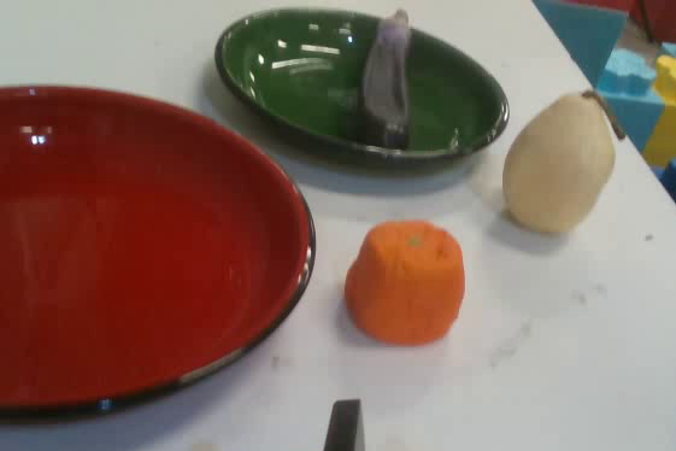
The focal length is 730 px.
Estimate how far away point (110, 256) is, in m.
0.391
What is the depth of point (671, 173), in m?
1.119
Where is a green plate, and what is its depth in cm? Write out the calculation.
Pixel: (293, 63)
Edges: (218, 68), (507, 102)
Size in the image = sqrt((507 - 218)**2 + (102 - 68)**2) = 291 px
Actual size ~ 22.0 cm
Distance = focal length * actual size / size in the image = 730 * 22.0 / 291 = 55.2 cm
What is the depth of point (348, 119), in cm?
55.7
